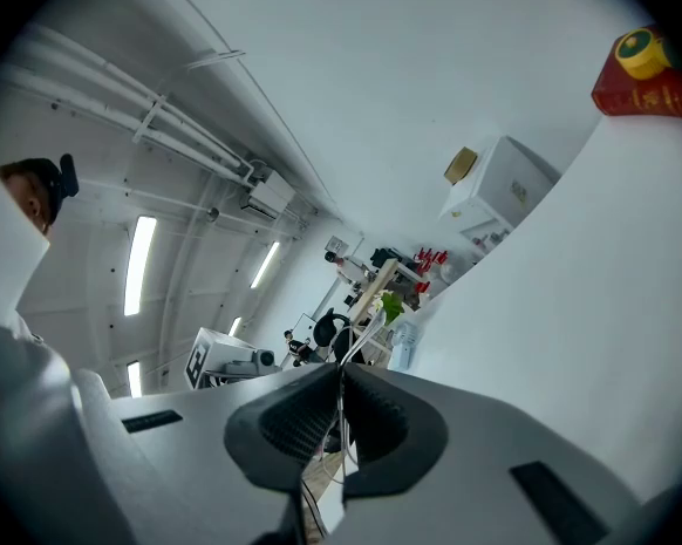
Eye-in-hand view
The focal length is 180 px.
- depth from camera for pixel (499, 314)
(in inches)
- 8.8 in
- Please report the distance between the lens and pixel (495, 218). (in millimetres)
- 417 mm
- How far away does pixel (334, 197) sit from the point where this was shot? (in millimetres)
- 2976 mm
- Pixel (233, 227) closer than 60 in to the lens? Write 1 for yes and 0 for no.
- 0
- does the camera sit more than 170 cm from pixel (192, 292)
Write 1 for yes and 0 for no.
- 1
